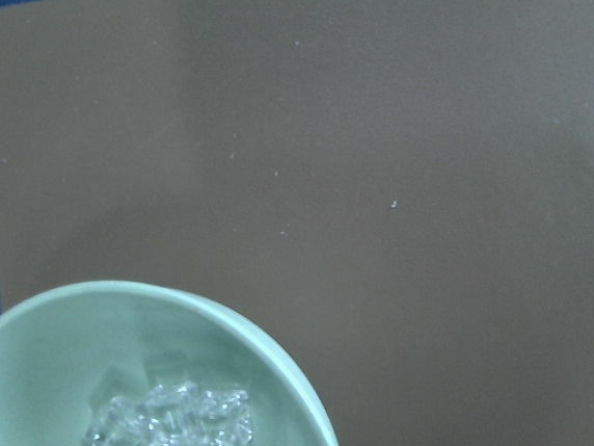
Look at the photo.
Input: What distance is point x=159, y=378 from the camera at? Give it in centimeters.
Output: 18.1 cm
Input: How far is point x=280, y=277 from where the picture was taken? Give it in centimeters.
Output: 19.4 cm
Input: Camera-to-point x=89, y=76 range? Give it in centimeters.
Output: 20.2 cm
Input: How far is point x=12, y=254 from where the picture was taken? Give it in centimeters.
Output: 20.9 cm
